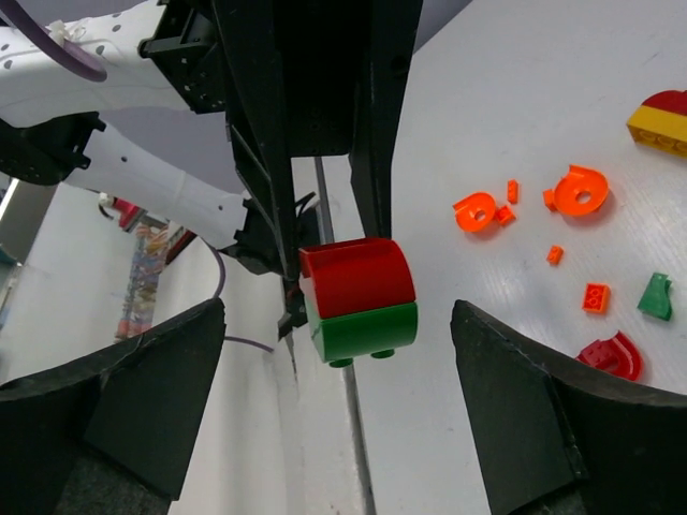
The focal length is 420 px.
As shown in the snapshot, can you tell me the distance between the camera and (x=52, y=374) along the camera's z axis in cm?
8.1

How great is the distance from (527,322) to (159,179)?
41.9cm

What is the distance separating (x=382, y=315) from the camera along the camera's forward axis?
133 millimetres

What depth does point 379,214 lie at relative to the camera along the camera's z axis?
170 mm

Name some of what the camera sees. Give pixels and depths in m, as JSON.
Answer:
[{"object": "green block", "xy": [370, 332], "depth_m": 0.133}]

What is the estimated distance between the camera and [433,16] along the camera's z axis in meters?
0.673

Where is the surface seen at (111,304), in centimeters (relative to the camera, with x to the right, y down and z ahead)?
(-125.5, 25.4, 218.0)

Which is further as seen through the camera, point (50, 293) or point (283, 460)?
point (50, 293)

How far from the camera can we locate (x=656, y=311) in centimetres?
31.6

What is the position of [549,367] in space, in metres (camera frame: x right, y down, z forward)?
(0.040, 0.023, 0.085)

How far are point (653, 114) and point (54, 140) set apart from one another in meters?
0.536

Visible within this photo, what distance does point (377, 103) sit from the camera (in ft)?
0.537

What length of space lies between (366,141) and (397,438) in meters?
0.369

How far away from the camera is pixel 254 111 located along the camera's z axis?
0.156 meters

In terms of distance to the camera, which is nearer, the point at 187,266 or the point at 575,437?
the point at 575,437

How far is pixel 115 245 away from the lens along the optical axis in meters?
2.395

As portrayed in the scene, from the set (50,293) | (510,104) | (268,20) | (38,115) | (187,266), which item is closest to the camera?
(268,20)

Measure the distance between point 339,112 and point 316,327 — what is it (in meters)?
0.110
